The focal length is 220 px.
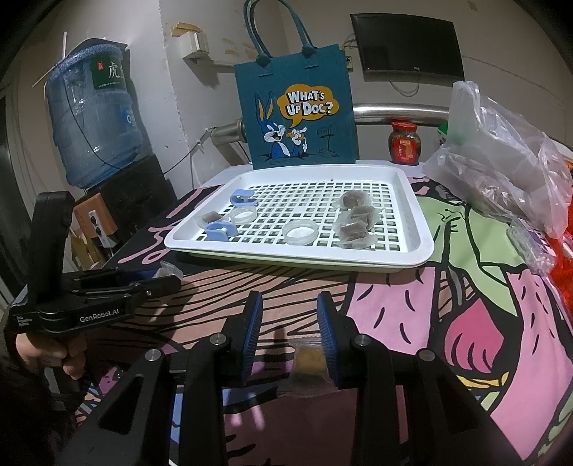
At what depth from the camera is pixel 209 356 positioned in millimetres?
66

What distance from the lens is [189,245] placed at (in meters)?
0.237

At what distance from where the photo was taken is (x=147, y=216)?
1.665 ft

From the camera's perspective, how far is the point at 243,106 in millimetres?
451

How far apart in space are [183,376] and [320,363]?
0.106 m

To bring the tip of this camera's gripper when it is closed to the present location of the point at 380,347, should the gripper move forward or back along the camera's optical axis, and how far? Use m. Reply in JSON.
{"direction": "back", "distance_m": 0.058}

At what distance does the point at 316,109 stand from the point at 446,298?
1.455 ft

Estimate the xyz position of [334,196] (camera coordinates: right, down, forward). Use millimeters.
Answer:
(71, -67, 328)

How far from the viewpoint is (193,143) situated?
0.545 meters

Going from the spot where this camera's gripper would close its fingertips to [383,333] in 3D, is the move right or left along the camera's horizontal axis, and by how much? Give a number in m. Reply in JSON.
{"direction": "right", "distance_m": 0.074}

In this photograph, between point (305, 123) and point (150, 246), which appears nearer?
point (150, 246)

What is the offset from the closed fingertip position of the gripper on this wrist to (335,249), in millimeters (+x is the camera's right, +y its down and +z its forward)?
(40, -29, 58)

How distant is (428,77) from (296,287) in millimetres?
1691

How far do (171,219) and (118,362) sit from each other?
31.1 cm

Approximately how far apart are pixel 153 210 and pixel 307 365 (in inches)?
22.72

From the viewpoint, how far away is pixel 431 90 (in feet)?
3.349

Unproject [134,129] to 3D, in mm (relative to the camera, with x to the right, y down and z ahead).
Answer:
(-409, -295, 424)

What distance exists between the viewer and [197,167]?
574 millimetres

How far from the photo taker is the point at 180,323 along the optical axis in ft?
0.624

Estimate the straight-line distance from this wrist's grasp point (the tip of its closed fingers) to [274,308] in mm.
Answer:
69

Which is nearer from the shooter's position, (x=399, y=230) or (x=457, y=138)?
(x=399, y=230)

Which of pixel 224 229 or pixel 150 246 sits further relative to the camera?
pixel 150 246

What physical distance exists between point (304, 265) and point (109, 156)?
52.6cm

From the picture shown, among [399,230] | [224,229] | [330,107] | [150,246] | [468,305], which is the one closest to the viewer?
[468,305]

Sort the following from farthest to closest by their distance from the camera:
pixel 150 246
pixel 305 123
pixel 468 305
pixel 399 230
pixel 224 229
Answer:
pixel 305 123 > pixel 150 246 > pixel 224 229 > pixel 399 230 > pixel 468 305

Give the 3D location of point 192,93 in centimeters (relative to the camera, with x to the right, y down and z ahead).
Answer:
(-28.2, -43.4, 49.8)

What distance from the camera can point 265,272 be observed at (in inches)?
9.25
